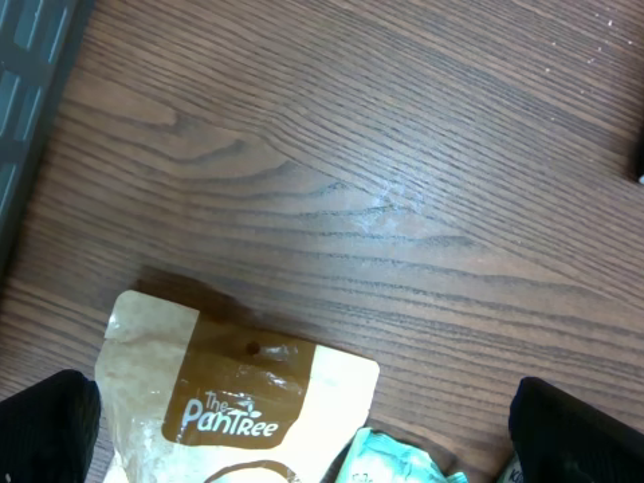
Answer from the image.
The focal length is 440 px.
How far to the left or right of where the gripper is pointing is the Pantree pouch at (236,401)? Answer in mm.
Left: 32mm
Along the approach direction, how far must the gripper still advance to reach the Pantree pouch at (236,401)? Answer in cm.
9.7cm
